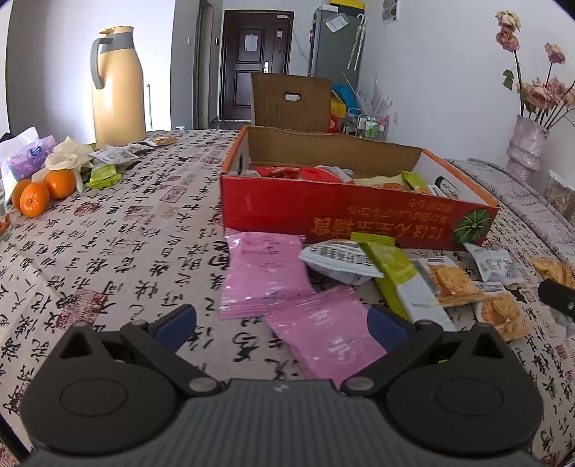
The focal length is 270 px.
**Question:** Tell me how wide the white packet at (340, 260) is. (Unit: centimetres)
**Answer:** 3.2cm

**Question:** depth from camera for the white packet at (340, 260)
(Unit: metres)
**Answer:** 0.192m

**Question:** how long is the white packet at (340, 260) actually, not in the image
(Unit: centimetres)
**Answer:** 5.9cm

